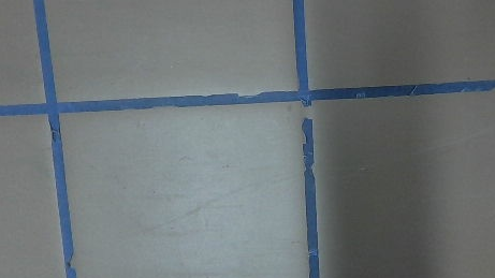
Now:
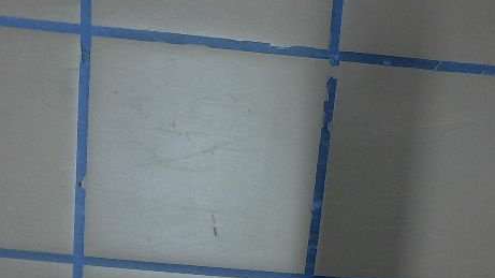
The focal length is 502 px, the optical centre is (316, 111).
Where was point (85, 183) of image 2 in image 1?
[74, 262]
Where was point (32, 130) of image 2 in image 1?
[14, 216]
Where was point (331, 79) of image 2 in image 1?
[306, 121]
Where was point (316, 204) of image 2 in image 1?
[312, 251]
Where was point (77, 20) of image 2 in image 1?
[43, 100]
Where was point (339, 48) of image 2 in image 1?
[310, 88]
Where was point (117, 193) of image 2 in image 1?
[108, 268]
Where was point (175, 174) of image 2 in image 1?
[163, 241]
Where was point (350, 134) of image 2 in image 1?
[335, 174]
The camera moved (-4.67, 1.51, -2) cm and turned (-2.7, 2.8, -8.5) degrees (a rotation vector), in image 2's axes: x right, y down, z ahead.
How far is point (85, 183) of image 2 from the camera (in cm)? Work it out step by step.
Match in image 1: (74, 262)
Lens distortion: small
With the camera's turn undone = (74, 262) rotated by (2.7, -2.8, 8.5) degrees = (28, 201)
Shift in x = 28 - 85 = -57 px
Pixels from centre = 28 - 316 = -288 px
Depth = (focal length * move right - pixels from centre * move ahead) / shift = (502 * (-4.67) - (-288) * (-2)) / (-57) = (-2344.34 - 576) / (-57) = -2920.34 / (-57) = 51.2 cm
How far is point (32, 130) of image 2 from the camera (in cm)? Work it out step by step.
Match in image 1: (14, 216)
Lens distortion: small
With the camera's turn undone = (14, 216) rotated by (2.7, -2.8, 8.5) degrees = (-29, 146)
Shift in x = -29 - 32 = -61 px
Pixels from centre = -29 - 316 = -345 px
Depth = (focal length * move right - pixels from centre * move ahead) / shift = (502 * (-4.67) - (-345) * (-2)) / (-61) = (-2344.34 - 690) / (-61) = -3034.34 / (-61) = 49.7 cm
